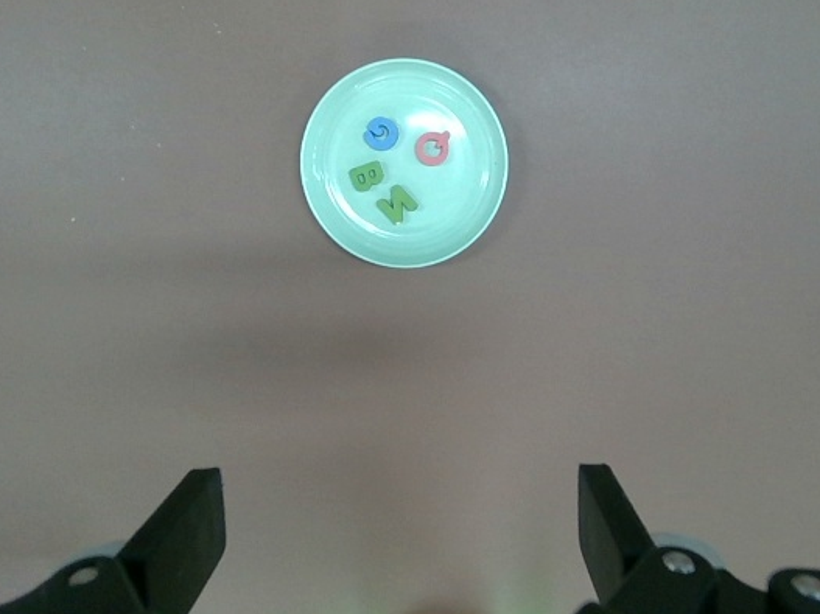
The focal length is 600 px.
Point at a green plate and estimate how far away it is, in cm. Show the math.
Pixel: (403, 160)
Opposite edges: (301, 163), (508, 163)
Apparent span = 508 - 301 = 207 px
Physical span ~ 19.8 cm
Depth = focal length * physical span / apparent span = 600 * 19.8 / 207 = 57.4 cm
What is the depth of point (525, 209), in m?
0.605
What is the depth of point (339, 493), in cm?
66.3
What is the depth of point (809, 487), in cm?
64.7
